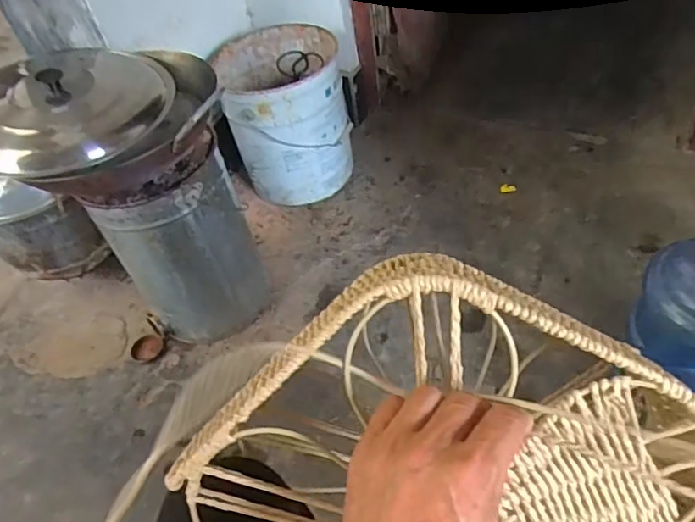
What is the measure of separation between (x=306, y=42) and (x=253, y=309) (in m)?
0.62

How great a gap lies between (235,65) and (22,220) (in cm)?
56.7

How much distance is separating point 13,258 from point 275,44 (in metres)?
0.74

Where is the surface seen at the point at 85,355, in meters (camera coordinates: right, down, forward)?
(-0.540, 0.195, 1.163)

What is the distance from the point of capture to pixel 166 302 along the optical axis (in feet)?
3.53

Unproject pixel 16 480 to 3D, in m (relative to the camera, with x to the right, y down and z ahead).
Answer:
(-0.591, 0.391, 1.007)

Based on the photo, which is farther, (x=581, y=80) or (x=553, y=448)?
(x=581, y=80)

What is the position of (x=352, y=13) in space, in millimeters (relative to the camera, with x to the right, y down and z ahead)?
(11, -592, 1353)

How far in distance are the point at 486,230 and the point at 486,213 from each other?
0.05 metres

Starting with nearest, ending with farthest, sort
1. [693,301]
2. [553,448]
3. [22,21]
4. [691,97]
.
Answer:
[553,448]
[693,301]
[22,21]
[691,97]

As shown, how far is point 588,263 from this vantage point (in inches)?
43.84

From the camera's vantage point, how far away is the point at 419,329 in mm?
354

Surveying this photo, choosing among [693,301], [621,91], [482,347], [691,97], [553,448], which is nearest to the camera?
[553,448]

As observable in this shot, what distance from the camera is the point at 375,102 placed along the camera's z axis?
1.56 metres

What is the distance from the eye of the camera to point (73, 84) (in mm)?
1073

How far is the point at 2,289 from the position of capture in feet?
4.34

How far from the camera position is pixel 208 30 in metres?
1.29

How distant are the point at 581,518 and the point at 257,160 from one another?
1075 millimetres

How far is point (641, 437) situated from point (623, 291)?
76.7 cm

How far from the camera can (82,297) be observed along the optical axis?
1270 mm

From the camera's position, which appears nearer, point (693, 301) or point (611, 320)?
point (693, 301)

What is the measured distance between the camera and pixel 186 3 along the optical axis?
1235mm

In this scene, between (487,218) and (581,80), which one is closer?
(487,218)
